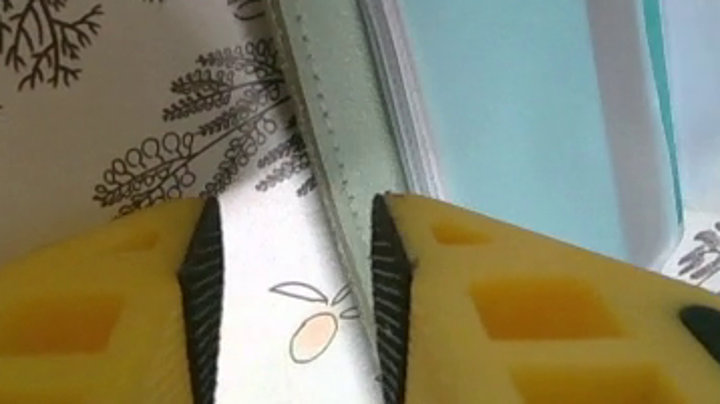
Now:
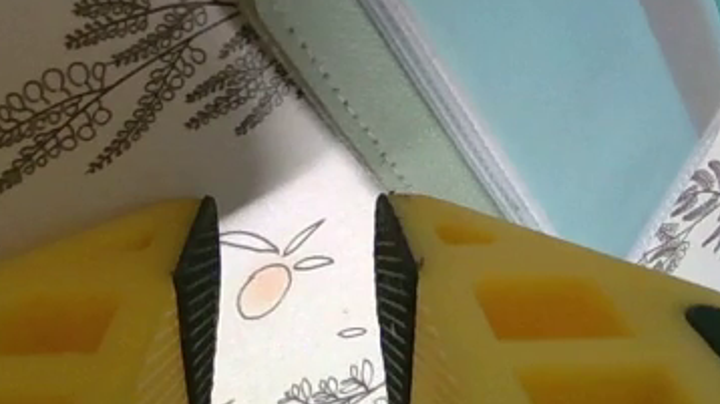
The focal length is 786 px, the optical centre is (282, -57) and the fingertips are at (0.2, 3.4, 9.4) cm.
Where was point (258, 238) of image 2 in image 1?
[311, 288]
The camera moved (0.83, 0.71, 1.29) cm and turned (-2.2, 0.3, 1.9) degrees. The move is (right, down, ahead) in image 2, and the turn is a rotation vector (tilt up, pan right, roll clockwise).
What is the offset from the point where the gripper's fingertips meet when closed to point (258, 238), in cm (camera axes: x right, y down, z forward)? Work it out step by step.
In image 1: (311, 288)
Lens distortion: small
Without the rotation = (311, 288) rotated by (2.2, -0.3, -1.9) degrees = (317, 251)
Shift in x = 317 − 258 = 59 px
Pixels from centre = 317 − 282 = 35 px
Depth = (focal length × move right − pixels from centre × move ahead) ÷ shift = (786 × 0.83 − 35 × 1.29) ÷ 59 = (652.38 − 45.15) ÷ 59 = 607.23 ÷ 59 = 10.3 cm
Right of the camera = (x − centre x) × depth ÷ focal length = (258 − 282) × 10.3 ÷ 786 = -0.3 cm
Down from the camera = (y − centre y) × depth ÷ focal length = (238 − (-57)) × 10.3 ÷ 786 = 3.9 cm
Offset = (right, down, depth) − fingertips = (-0.3, 3.9, 10.3) − (0.2, 3.4, 9.4) = (-0.5, 0.5, 0.9) cm
Would closing now pinch that exact spot? maybe
